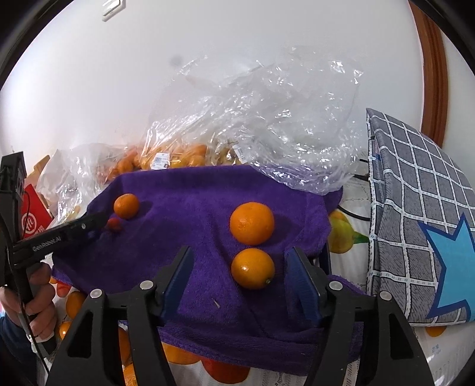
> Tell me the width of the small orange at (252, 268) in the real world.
3.4 cm
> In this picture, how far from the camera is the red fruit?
21.4 cm
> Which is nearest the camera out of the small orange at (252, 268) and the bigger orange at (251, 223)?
the small orange
